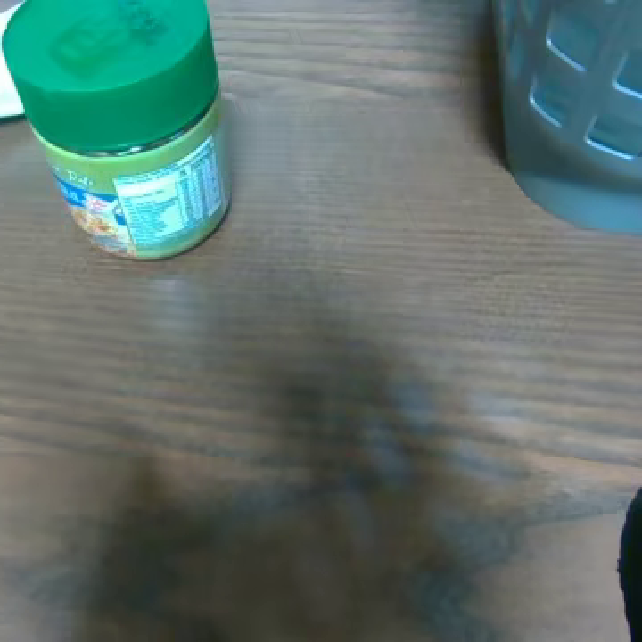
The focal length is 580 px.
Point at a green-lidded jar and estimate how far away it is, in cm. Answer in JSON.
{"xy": [111, 59], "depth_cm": 17.5}
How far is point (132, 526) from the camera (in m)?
0.182
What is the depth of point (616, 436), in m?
0.186
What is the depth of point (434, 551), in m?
0.173
